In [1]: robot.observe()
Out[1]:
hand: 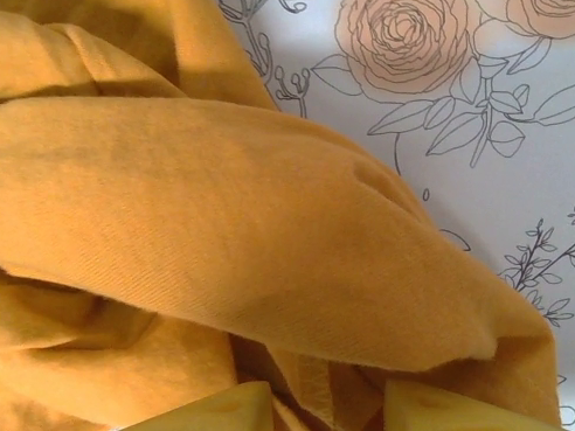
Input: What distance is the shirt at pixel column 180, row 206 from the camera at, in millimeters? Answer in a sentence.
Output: The camera is separated from the shirt at pixel column 180, row 206 by 84 mm.
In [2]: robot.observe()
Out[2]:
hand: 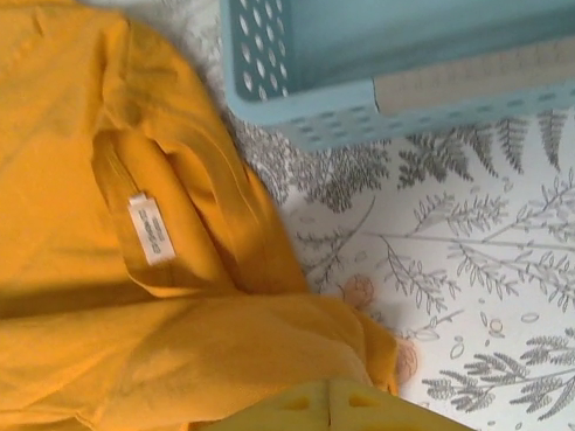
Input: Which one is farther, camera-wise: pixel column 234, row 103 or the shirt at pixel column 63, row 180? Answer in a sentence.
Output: As for pixel column 234, row 103 and the shirt at pixel column 63, row 180, the farther away is the shirt at pixel column 63, row 180.
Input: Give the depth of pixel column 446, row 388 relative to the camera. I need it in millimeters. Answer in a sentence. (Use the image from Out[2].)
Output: The range from the camera to pixel column 446, row 388 is 224 mm.
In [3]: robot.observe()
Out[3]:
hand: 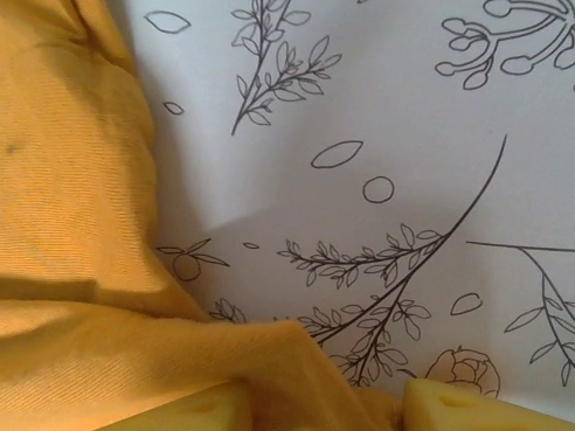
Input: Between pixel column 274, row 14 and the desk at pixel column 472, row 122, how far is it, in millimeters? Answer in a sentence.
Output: The Euclidean distance from the desk at pixel column 472, row 122 to pixel column 274, row 14 measures 45 mm.
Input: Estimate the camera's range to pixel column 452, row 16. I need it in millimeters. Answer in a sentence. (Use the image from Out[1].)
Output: Pixel column 452, row 16 sits 124 mm from the camera.
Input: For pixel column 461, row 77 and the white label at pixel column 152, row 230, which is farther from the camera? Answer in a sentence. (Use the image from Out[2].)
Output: Between pixel column 461, row 77 and the white label at pixel column 152, row 230, the greater distance from the camera belongs to the white label at pixel column 152, row 230.
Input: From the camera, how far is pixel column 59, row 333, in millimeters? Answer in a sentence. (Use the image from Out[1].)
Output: Pixel column 59, row 333 is at a depth of 110 mm.
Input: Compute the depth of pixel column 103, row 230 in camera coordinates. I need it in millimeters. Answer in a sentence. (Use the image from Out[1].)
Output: The estimated depth of pixel column 103, row 230 from the camera is 87 mm.
